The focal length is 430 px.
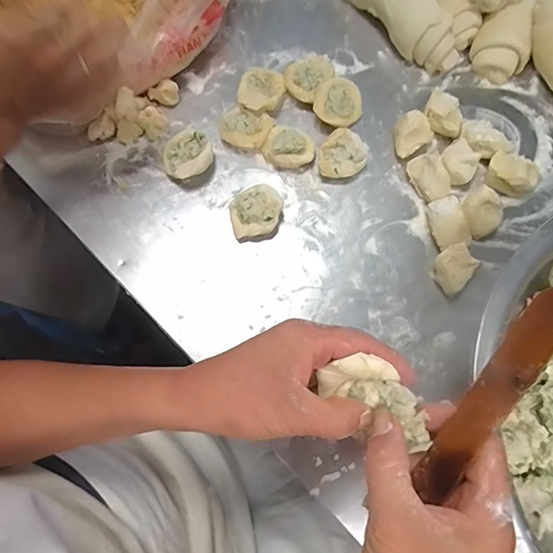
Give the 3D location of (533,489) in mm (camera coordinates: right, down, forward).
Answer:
(214, 178, 359)

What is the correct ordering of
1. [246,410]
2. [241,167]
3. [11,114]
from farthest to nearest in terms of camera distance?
[241,167]
[11,114]
[246,410]

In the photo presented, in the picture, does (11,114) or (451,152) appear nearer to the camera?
(11,114)

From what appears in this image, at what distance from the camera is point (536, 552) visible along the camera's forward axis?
281mm

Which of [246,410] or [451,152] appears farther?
[451,152]

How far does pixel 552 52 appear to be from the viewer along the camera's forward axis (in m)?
0.468

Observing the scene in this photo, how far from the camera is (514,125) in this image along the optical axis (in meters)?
0.487

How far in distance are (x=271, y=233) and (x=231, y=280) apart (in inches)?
2.67

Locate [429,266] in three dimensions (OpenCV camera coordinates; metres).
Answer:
(0.159, -0.011, 0.448)

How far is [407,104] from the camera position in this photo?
495 millimetres

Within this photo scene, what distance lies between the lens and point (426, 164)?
0.453m

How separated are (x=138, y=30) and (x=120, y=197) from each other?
0.169 m

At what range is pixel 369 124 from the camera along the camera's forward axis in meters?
0.492

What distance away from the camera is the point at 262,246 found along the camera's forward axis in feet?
1.518

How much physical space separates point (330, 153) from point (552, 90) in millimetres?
271

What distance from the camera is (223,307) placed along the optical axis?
440 millimetres

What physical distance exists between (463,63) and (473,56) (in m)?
0.012

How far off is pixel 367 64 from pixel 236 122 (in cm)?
17.4

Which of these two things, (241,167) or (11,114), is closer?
(11,114)

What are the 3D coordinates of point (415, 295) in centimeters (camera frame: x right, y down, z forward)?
(14.3, 2.0, 44.4)

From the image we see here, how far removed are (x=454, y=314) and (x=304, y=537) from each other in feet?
1.060

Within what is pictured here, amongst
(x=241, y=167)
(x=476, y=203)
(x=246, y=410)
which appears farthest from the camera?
(x=241, y=167)

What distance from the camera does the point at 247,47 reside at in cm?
51.3
